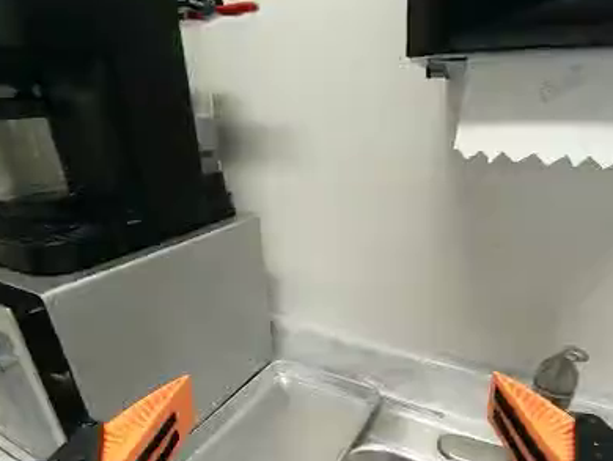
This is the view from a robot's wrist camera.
> Order the point at [439, 21] and the point at [367, 247] by distance to the camera: which is closest?
[A] the point at [367, 247] [B] the point at [439, 21]
B
> Along the viewing direction, how far away is the point at [203, 216]?
[A] 1.198 m [B] 0.289 m [C] 0.142 m [D] 0.588 m
D
> The point at [261, 92] is further than the point at [400, 110] by how much?
[A] 0.107 m [B] 0.051 m [C] 0.025 m [D] 0.012 m
A
> So how far is the point at [400, 110] from the point at [261, 92]?
[A] 0.337 m [B] 0.236 m
B
